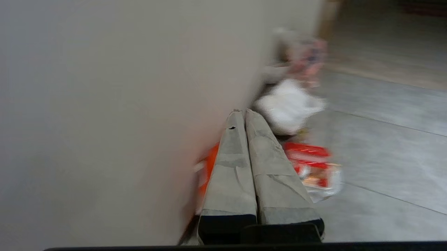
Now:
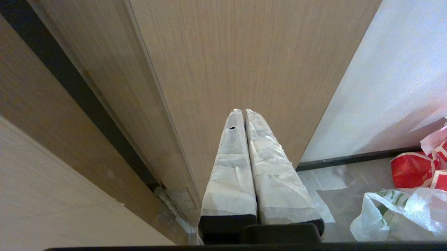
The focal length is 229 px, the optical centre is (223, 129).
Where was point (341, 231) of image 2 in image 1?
out of view
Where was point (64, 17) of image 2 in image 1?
out of view
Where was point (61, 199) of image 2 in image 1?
out of view
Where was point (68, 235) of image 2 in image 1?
out of view
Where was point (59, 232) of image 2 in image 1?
out of view
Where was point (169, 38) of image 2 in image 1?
out of view
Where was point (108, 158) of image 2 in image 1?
out of view
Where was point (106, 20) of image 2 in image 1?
out of view
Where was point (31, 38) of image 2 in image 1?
out of view
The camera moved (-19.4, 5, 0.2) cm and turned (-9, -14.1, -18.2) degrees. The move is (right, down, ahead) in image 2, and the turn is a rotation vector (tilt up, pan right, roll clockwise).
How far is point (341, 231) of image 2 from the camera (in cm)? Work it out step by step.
In image 1: out of view, so can't triangulate
Depth by eye ≈ 67.5 cm
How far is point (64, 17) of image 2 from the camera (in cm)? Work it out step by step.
In image 1: out of view, so can't triangulate
Depth by eye ≈ 18.7 cm
